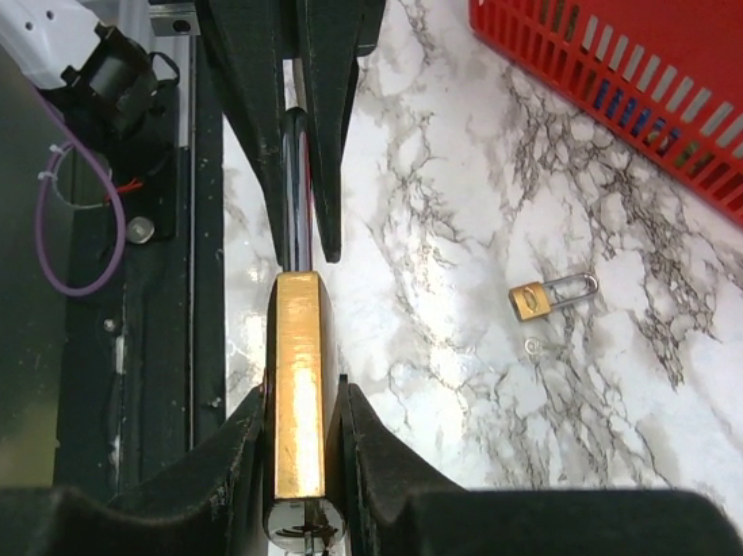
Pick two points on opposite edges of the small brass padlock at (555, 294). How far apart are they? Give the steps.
Actual size ≈ 7.8 cm
Endpoints: (514, 305), (598, 284)
Size in pixels = √((598 − 514)² + (305 − 284)²) = 87 px
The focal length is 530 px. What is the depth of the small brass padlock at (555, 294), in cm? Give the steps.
Distance from the camera = focal length × actual size / size in pixels = 530 × 7.8 / 87 = 47.5 cm
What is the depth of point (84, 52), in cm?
42.1
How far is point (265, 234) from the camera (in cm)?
52.4
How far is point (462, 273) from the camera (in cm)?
48.3
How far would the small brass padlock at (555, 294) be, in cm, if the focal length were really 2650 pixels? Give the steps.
Distance from the camera = focal length × actual size / size in pixels = 2650 × 7.8 / 87 = 237.6 cm
